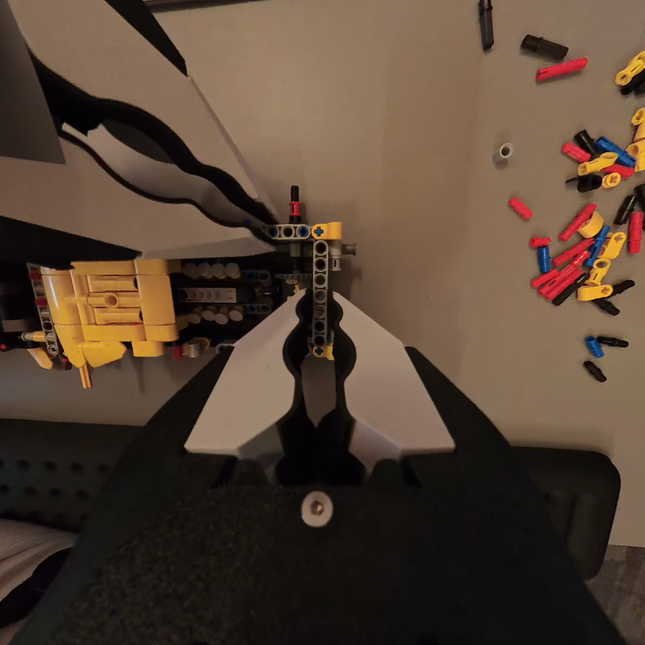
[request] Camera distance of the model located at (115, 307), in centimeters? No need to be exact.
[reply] The camera is 13 centimeters from the model located at (115, 307).
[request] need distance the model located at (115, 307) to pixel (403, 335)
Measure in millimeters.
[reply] The distance is about 168 millimeters.
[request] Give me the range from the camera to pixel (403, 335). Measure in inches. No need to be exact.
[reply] Roughly 7 inches from the viewpoint.
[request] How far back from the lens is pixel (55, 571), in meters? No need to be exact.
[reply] Its depth is about 0.17 meters.
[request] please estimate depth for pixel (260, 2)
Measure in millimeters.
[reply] 153 millimeters or so.
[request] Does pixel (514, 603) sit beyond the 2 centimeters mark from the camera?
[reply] Yes
